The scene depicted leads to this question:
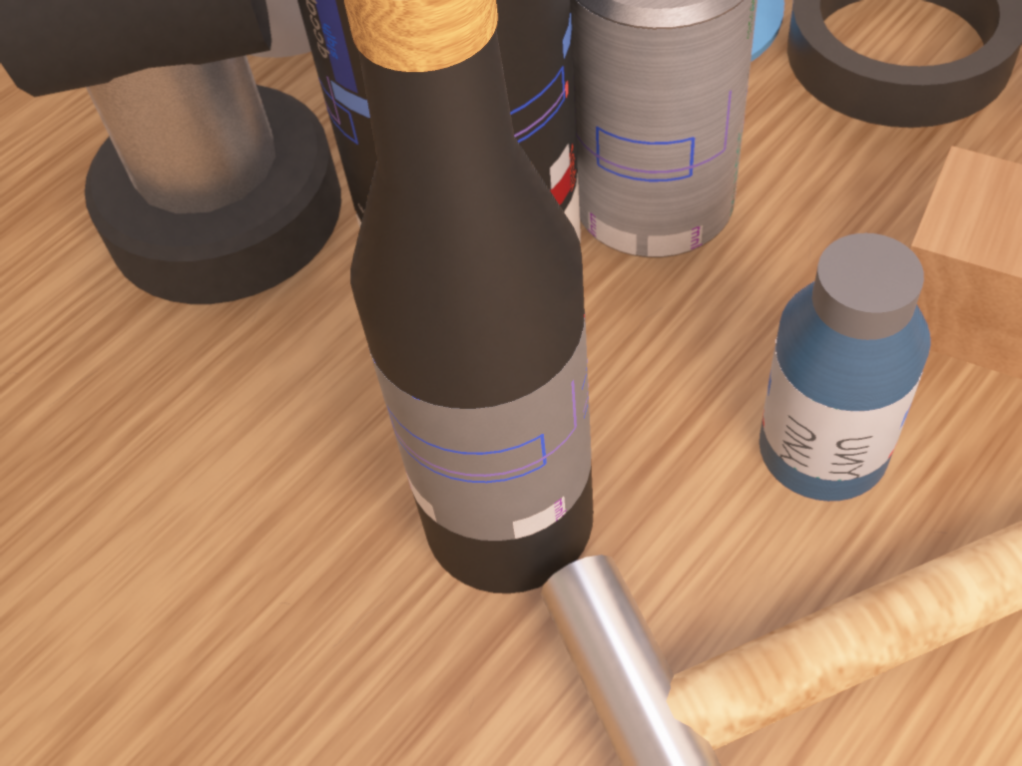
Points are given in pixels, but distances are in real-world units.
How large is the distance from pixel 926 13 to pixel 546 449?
0.34 metres

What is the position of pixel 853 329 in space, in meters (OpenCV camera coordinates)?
(0.100, -0.016, 0.344)

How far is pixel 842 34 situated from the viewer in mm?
545

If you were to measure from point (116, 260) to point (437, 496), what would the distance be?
8.10 inches

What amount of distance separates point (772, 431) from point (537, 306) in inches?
5.74

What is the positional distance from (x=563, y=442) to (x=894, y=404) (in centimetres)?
10.7

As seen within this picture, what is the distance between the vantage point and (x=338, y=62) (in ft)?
1.21

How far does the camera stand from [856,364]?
0.35 meters

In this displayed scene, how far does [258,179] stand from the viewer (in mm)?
469

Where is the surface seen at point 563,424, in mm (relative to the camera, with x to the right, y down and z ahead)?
(15, 12, 331)

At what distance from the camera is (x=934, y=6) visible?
551mm

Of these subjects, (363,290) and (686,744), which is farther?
(686,744)

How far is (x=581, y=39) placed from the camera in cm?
40.3

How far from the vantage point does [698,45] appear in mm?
388

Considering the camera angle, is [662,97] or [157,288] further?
[157,288]

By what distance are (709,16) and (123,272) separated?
10.15 inches

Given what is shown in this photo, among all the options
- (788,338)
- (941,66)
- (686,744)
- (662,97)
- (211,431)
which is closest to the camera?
(686,744)

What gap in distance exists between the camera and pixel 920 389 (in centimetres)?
43.4

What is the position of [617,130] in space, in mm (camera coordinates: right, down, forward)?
(38, -90, 422)

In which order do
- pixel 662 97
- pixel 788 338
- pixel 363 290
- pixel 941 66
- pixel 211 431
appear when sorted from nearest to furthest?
pixel 363 290 < pixel 788 338 < pixel 662 97 < pixel 211 431 < pixel 941 66

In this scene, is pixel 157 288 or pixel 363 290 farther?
pixel 157 288

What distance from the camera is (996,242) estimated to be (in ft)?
1.32

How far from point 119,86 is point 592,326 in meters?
0.19
